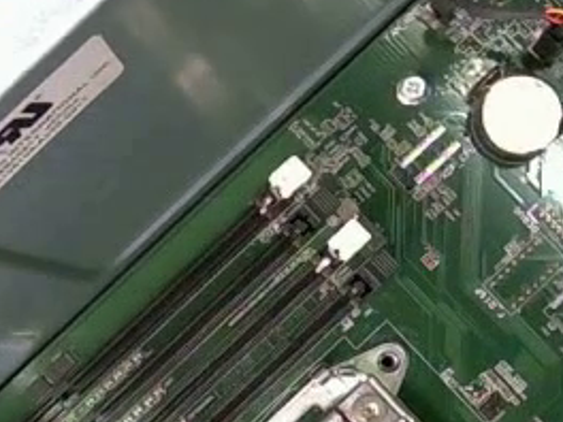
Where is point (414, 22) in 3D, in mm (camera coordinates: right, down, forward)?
(34, -48, 225)

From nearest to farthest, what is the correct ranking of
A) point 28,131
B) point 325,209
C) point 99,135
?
1. point 28,131
2. point 99,135
3. point 325,209

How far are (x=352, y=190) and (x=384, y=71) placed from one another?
3.2 centimetres

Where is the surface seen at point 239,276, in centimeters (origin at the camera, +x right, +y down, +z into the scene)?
(-1.1, 1.7, 21.3)

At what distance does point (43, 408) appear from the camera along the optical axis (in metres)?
0.209

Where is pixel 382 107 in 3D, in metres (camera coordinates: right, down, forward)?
(0.026, -0.026, 0.222)

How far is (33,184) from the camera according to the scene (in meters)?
0.127

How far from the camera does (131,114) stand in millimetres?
136

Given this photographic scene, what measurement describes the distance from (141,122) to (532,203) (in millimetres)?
115

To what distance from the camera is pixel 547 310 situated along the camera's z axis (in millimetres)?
215

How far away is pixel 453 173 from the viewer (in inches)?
8.64

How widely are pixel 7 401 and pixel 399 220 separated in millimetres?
111

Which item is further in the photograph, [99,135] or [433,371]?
[433,371]

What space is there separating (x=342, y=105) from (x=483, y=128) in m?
0.036

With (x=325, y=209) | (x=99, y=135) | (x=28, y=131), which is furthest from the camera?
(x=325, y=209)

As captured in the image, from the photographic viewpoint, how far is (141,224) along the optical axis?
0.203 meters

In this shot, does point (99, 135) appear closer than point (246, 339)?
Yes

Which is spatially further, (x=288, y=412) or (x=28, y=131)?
(x=288, y=412)

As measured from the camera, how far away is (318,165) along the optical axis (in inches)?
8.67

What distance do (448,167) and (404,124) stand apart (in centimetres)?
1.6

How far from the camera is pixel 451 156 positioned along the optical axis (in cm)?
22.0

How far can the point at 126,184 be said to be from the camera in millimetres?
167

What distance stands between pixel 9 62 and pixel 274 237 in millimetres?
146
